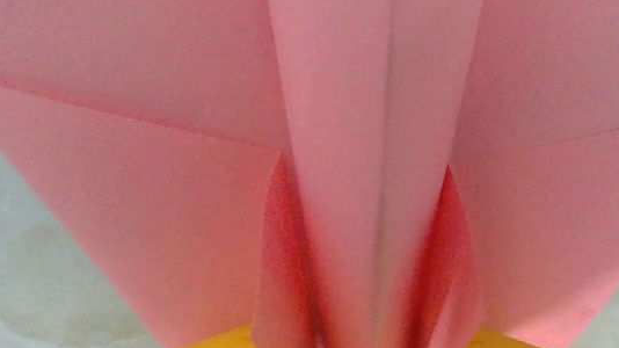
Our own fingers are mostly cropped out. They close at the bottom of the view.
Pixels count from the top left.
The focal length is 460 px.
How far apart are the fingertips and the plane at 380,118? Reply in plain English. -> The plane at 380,118 is 0.050 m away.
